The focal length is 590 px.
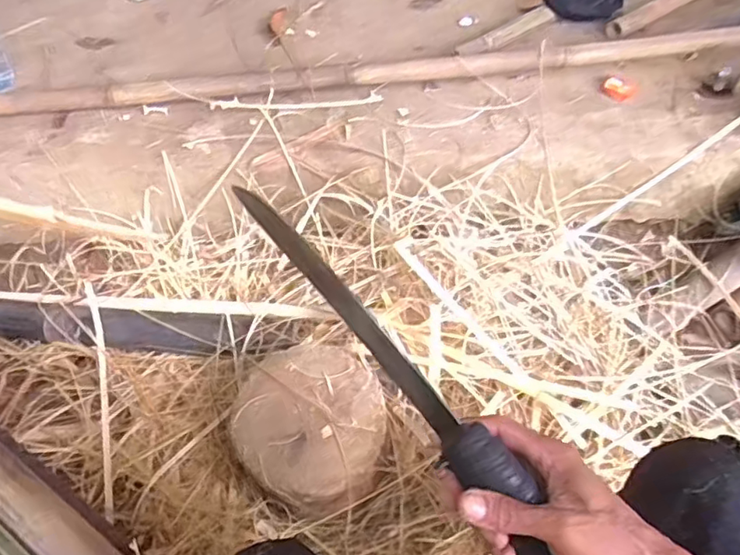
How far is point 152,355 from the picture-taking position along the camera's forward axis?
3.689ft

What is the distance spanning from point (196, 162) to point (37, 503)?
76.0 cm

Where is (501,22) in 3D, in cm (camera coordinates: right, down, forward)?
(30.9, -60.4, 149.0)

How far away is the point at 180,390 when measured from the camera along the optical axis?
42.89 inches

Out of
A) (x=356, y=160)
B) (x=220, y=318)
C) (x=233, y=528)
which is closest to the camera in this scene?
(x=233, y=528)

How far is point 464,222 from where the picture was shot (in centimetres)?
117.2

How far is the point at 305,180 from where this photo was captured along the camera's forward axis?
1209mm

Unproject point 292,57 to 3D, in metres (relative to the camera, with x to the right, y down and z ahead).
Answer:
(-0.180, -0.492, 1.363)

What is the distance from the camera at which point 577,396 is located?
39.72 inches

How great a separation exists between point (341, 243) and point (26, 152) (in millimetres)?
710

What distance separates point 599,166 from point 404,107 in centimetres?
41.4

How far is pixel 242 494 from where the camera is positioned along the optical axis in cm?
98.1

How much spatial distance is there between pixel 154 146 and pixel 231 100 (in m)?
0.208

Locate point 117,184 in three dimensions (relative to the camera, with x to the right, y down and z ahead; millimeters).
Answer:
(-527, -191, 1204)

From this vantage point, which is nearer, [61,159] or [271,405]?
[271,405]

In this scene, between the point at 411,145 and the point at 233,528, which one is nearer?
the point at 233,528

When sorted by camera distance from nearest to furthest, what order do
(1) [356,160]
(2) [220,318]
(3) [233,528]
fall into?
(3) [233,528]
(2) [220,318]
(1) [356,160]

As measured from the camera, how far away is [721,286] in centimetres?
114.8

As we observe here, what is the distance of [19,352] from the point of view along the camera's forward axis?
111.5 cm

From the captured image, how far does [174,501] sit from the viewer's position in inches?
37.95

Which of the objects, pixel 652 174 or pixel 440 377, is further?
pixel 652 174

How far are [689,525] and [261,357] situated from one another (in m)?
0.697

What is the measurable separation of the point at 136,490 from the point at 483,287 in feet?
2.317
